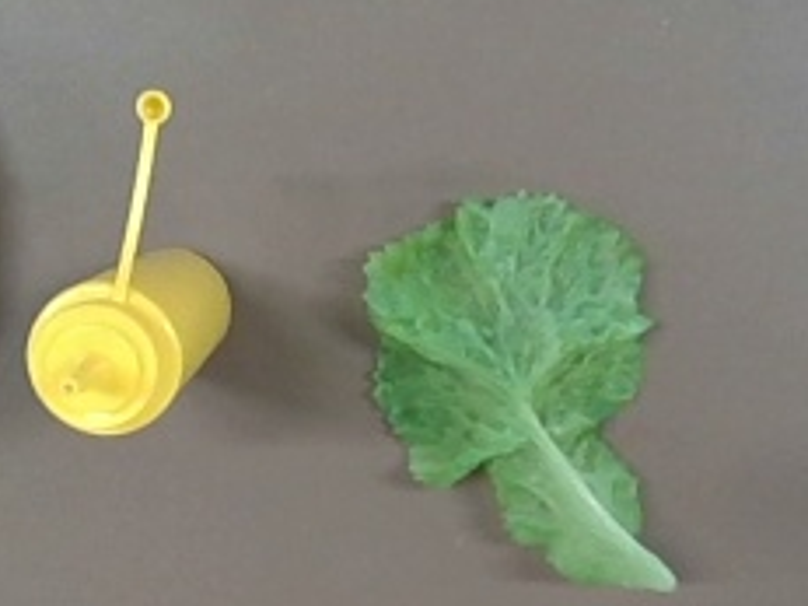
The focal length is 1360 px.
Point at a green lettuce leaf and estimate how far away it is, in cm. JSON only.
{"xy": [501, 310], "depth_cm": 53.3}
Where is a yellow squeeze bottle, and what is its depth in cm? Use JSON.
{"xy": [113, 345], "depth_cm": 40.1}
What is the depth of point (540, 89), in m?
0.532
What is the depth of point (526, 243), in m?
0.535
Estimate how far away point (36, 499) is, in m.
0.569
